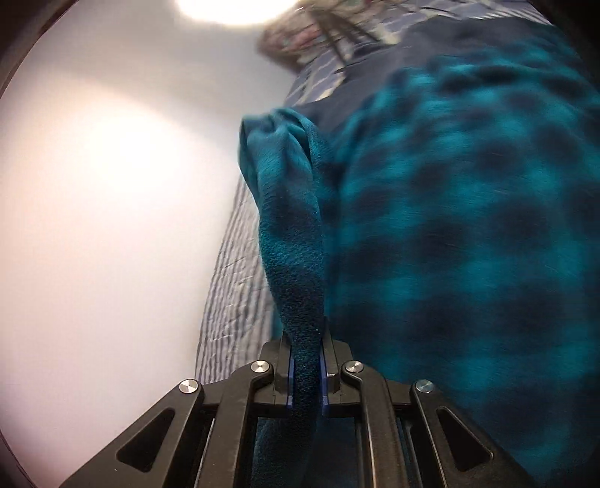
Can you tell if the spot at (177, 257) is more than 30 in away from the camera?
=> no
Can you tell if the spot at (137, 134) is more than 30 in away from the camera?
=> no
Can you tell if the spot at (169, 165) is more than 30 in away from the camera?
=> no
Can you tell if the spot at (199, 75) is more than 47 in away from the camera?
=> no
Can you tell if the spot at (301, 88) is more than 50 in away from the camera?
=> no
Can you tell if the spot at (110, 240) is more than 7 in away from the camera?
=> yes
